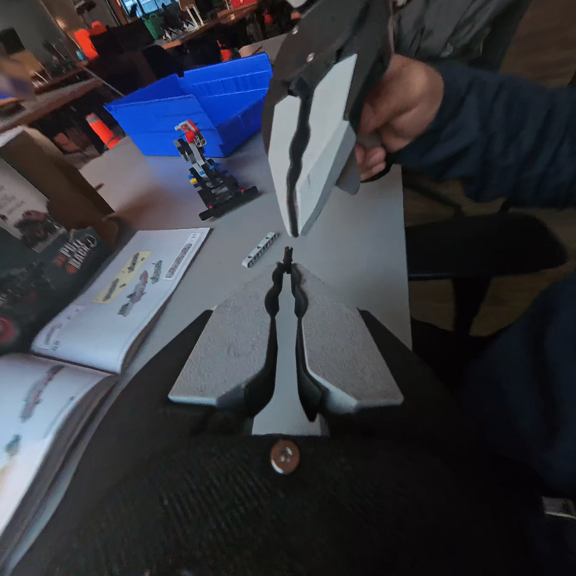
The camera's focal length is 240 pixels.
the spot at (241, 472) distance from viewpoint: 0.05 m
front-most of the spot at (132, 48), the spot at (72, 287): The spot at (72, 287)
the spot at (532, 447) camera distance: 0.14 m
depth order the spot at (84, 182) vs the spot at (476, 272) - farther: The spot at (84, 182)
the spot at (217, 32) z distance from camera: 3.23 m
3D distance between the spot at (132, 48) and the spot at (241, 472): 4.51 m
